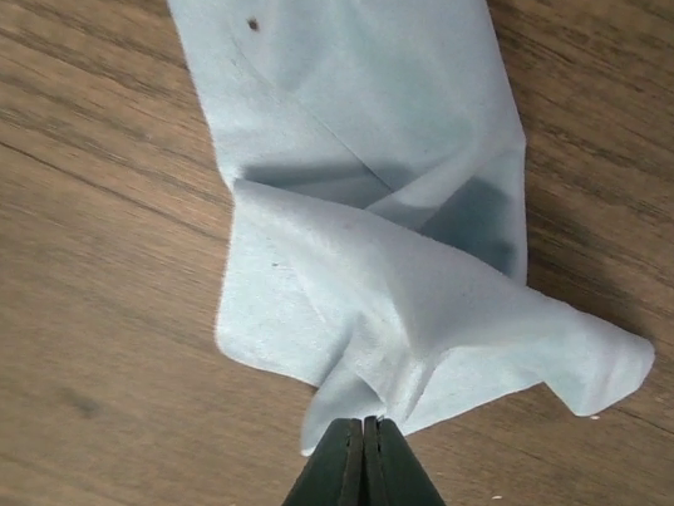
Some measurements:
Input: Tell me the distance between the camera and the surface at <367, 441>.
(A) 26 cm
(B) 8 cm
(C) 15 cm
(D) 47 cm
Output: B
Input: At what distance from the camera does the surface at <402, 14> appear?
(A) 12 cm
(B) 18 cm
Output: A
Input: What depth does the camera see the surface at <634, 468> at?
(A) 8 cm
(B) 16 cm
Output: B
Input: Tell me whether the surface at <314, 462> is closer to the camera than the surface at <28, 413>.
(A) Yes
(B) No
Output: A
Input: Depth check: is the surface at <590, 502> in front of the surface at <500, 52> from the camera's point of view?
(A) Yes
(B) No
Output: B
Input: Estimate the true distance between the surface at <367, 441> and the surface at <590, 502>.
(A) 14 cm
(B) 26 cm
Output: A
